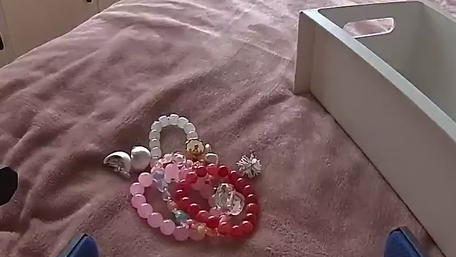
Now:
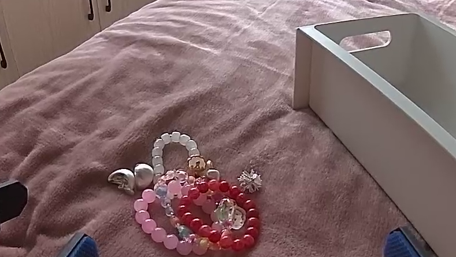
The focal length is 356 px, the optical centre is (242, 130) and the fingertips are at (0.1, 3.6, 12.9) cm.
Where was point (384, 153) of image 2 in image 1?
[387, 141]
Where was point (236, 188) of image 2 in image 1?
[235, 173]
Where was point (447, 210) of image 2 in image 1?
[452, 201]
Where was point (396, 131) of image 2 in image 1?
[403, 120]
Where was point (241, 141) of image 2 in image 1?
[241, 125]
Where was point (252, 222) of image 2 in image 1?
[250, 208]
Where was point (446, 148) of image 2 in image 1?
[452, 137]
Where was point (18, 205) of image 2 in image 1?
[8, 191]
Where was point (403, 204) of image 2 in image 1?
[405, 193]
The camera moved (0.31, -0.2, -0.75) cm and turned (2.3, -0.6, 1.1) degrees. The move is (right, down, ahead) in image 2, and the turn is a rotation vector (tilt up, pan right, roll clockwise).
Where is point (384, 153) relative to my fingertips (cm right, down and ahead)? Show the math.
Same point in image 1: (387, 141)
Lens distortion: small
Without the rotation = (387, 141) rotated by (-2.3, 0.6, -1.1) degrees = (392, 153)
Shift in x = 392 - 384 = 8 px, too small to triangulate
Estimated depth ≈ 28.4 cm
Right of the camera ≈ 12.0 cm
Down from the camera ≈ 1.9 cm
From the fingertips = (right, down, depth) - fingertips = (12.0, 1.9, 28.4) - (0.1, 3.6, 12.9) = (11.9, -1.7, 15.5) cm
If I closed now, would that point be between the fingertips? no
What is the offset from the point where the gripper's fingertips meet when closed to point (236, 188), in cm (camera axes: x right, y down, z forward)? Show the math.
Same point in image 1: (235, 173)
Lens distortion: small
Without the rotation = (235, 173) rotated by (-2.3, 0.6, -1.1) degrees = (240, 188)
Shift in x = 240 - 236 = 4 px, too small to triangulate
Estimated depth ≈ 30.3 cm
Right of the camera = (x - centre x) × depth / focal length = (236 - 242) × 30.3 / 356 = -0.5 cm
Down from the camera = (y - centre y) × depth / focal length = (188 - 130) × 30.3 / 356 = 4.9 cm
From the fingertips = (right, down, depth) - fingertips = (-0.5, 4.9, 30.3) - (0.1, 3.6, 12.9) = (-0.6, 1.3, 17.4) cm
If I closed now, would that point be between the fingertips? no
